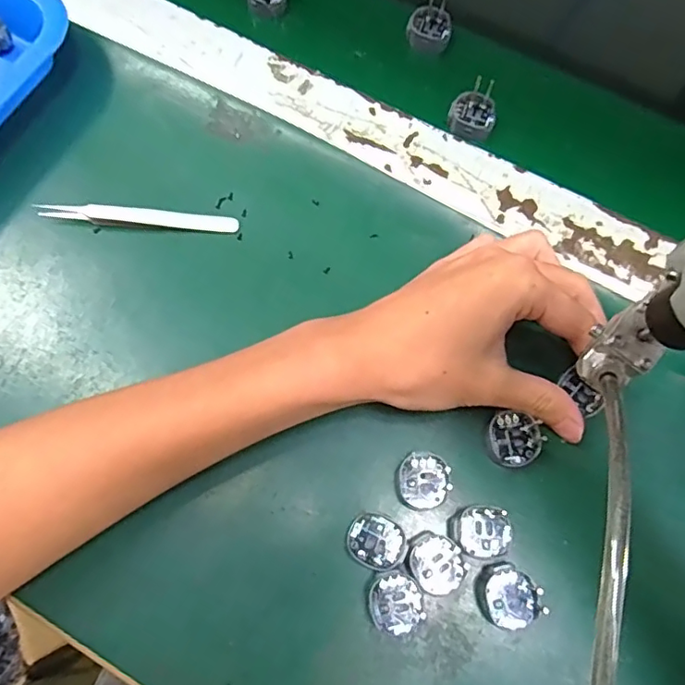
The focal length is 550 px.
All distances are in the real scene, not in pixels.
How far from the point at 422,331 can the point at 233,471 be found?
0.120 metres

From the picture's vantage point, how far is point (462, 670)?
0.250 meters

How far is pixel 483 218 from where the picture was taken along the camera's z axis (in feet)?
1.075

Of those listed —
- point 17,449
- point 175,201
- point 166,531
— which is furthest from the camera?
point 175,201

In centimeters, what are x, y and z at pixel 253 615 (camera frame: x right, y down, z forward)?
(-4.2, 12.9, 25.6)

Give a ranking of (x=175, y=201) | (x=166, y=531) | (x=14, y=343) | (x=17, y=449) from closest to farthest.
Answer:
(x=17, y=449)
(x=166, y=531)
(x=14, y=343)
(x=175, y=201)

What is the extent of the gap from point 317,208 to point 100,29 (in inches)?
8.10

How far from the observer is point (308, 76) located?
1.185 feet

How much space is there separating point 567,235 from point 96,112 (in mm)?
298

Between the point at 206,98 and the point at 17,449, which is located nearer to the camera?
the point at 17,449

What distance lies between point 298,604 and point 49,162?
29.4 cm

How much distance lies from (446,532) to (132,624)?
15.6 cm

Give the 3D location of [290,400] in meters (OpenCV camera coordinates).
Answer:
(-0.022, 0.025, 0.237)

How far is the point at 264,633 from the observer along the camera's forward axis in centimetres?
25.3

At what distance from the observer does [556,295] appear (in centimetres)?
25.1

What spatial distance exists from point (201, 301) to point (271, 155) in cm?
9.7

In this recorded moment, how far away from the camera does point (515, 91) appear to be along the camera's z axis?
14.31 inches

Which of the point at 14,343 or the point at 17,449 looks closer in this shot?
the point at 17,449

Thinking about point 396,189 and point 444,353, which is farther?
point 396,189

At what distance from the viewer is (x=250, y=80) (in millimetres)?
358

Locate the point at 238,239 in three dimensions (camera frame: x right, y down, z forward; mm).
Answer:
(-60, -59, 321)

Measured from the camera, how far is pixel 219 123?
1.124 feet

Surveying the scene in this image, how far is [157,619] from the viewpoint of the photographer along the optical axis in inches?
10.14
